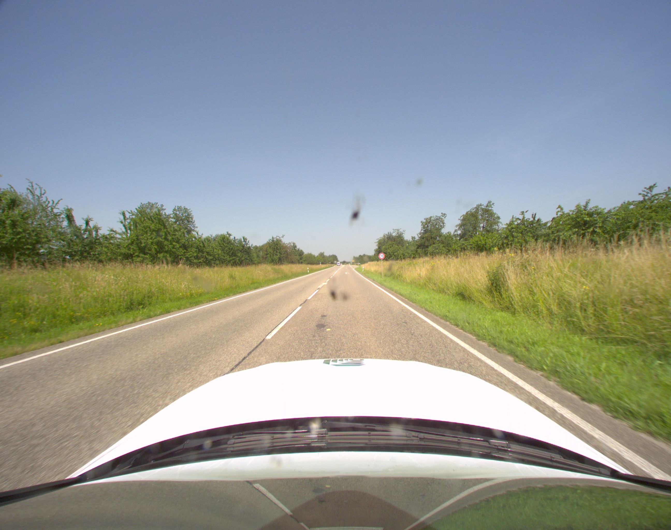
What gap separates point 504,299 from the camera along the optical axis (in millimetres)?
7434

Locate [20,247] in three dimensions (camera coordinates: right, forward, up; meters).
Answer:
(-16.27, 12.79, 0.80)

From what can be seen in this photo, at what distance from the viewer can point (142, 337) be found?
568 centimetres

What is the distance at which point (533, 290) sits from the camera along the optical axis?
6768 millimetres

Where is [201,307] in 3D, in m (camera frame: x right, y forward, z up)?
(-5.31, 9.63, -1.68)

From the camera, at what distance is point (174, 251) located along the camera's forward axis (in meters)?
27.2

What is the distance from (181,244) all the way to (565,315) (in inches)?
1473

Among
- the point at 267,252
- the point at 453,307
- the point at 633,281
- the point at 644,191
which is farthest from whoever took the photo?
the point at 267,252

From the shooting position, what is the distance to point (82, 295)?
28.4 feet

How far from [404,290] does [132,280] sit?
12.6 metres

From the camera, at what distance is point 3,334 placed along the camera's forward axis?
5.91 meters

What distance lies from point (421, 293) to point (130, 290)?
40.6ft

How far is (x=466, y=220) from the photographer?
48.0 m

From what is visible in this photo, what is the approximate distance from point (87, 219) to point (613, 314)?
25.9 meters

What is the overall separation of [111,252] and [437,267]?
26693 millimetres

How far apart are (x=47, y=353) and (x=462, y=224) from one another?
5514cm

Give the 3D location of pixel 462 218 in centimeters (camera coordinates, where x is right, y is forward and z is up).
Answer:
(2348, 4810, 845)

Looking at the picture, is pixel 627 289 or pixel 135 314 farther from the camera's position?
pixel 135 314

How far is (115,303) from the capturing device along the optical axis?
29.7 ft

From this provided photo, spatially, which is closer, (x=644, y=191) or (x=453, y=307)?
(x=453, y=307)

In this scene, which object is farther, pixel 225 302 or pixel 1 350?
pixel 225 302

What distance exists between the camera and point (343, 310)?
27.9 ft

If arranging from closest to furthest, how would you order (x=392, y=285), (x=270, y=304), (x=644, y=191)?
(x=270, y=304)
(x=392, y=285)
(x=644, y=191)
